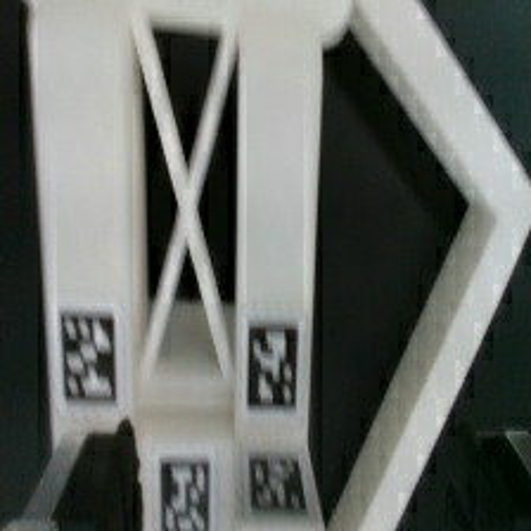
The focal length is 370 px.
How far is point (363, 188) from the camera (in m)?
0.242
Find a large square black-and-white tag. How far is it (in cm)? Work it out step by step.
Location: (86, 337)
Edge pixels: (62, 356), (114, 356)
Apparent size = 114 - 62 = 52 px
Physical size ≈ 1.9 cm
Depth = focal length * physical size / apparent size = 370 * 1.9 / 52 = 13.5 cm
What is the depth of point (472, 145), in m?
0.215
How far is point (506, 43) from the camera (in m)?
0.237
